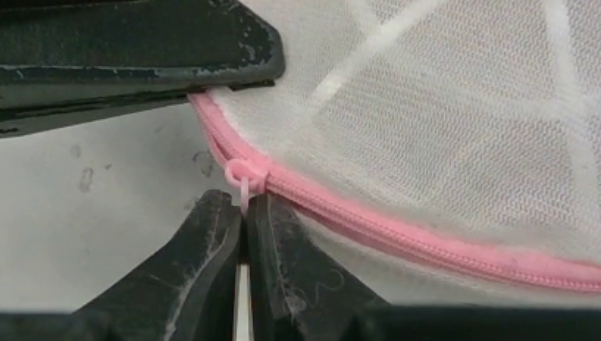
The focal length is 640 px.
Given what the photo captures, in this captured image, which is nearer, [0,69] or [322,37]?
[0,69]

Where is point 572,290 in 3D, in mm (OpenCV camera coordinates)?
(57, 25, 139)

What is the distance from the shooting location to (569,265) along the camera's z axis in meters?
0.139

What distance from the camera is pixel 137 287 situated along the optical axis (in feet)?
0.289

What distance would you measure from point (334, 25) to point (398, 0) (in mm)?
16

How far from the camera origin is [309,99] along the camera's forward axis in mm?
148

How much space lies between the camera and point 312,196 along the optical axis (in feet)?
0.462

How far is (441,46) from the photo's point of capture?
0.144m

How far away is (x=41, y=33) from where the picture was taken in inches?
5.42

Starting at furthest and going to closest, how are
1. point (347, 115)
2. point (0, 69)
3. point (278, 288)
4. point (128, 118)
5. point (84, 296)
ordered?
point (128, 118), point (84, 296), point (347, 115), point (0, 69), point (278, 288)

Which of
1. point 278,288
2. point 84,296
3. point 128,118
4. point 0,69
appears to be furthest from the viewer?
point 128,118

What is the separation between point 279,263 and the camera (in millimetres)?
100

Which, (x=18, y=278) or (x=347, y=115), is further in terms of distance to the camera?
(x=18, y=278)

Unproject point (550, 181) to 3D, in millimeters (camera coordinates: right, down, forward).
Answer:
(52, 2, 138)

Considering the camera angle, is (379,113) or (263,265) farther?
(379,113)

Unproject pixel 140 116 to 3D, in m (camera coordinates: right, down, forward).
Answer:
(-0.077, -0.026, 0.300)

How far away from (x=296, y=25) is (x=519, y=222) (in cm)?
6.7

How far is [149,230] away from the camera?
0.281 m

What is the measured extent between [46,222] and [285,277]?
0.231m

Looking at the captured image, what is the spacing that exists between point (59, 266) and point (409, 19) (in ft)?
0.682

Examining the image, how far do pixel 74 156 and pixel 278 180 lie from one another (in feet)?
0.628

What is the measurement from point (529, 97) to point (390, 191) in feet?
0.119

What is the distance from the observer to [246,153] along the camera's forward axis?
0.144 meters
